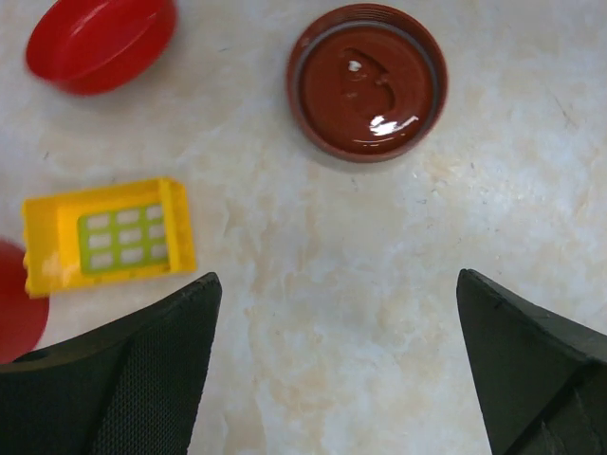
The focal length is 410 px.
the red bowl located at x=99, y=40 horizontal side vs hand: left
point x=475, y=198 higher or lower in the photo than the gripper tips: higher
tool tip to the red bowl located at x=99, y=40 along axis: 0.22 m
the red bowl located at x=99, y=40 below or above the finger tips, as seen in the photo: above
